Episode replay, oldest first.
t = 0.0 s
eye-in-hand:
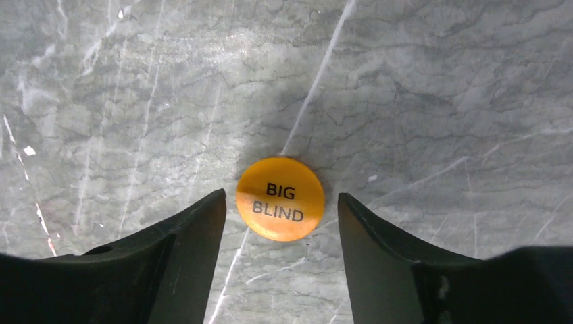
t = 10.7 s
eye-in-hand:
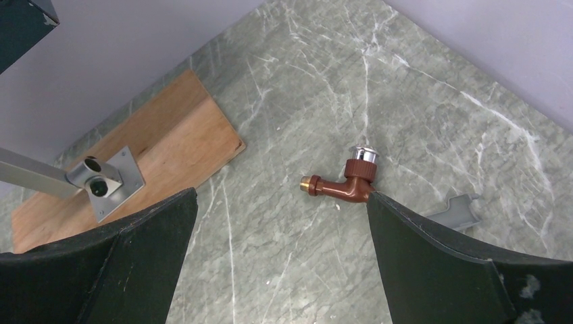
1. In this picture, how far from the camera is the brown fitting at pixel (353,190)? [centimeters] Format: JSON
{"result_cm": 35}
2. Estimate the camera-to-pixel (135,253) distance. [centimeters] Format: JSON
{"result_cm": 9}
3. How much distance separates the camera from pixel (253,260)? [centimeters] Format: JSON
{"result_cm": 38}
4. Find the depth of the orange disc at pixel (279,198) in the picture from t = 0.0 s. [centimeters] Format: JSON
{"result_cm": 15}
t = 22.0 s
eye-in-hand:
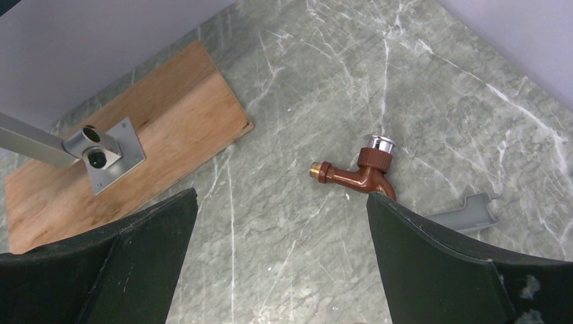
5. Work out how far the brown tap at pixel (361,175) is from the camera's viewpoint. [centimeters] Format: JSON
{"result_cm": 34}
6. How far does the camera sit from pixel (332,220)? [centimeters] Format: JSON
{"result_cm": 35}
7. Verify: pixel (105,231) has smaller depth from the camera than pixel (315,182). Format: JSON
{"result": true}
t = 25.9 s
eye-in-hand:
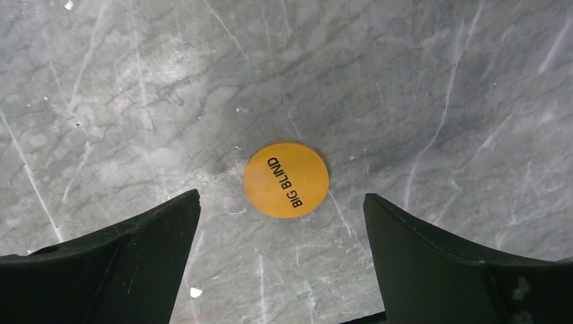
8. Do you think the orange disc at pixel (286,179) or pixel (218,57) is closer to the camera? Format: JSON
{"result": "pixel (218,57)"}
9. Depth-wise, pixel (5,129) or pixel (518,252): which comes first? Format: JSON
{"result": "pixel (5,129)"}
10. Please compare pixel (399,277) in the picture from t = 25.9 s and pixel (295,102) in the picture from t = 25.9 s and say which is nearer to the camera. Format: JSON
{"result": "pixel (399,277) in the picture from t = 25.9 s"}
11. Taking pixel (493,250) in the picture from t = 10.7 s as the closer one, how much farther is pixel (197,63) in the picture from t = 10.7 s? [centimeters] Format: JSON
{"result_cm": 49}
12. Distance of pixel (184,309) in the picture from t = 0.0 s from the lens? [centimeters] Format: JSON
{"result_cm": 9}
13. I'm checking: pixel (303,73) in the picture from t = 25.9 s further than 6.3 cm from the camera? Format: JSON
{"result": true}
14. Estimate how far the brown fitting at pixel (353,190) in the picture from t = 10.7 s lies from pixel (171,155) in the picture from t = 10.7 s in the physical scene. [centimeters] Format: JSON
{"result_cm": 30}
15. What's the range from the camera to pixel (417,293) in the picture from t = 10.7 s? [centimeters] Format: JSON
{"result_cm": 9}
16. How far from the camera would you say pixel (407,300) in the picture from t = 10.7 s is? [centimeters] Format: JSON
{"result_cm": 10}
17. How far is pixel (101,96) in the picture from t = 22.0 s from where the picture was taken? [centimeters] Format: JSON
{"result_cm": 56}
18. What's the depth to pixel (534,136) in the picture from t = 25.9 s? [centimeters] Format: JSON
{"result_cm": 16}
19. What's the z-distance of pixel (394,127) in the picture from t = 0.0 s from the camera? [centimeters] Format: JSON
{"result_cm": 14}
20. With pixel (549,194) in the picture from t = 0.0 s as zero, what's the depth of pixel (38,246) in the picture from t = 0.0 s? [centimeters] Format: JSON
{"result_cm": 6}
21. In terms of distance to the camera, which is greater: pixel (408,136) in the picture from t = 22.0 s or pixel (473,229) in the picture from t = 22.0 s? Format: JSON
{"result": "pixel (408,136) in the picture from t = 22.0 s"}
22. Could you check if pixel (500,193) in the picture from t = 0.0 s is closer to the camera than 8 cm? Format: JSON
{"result": false}
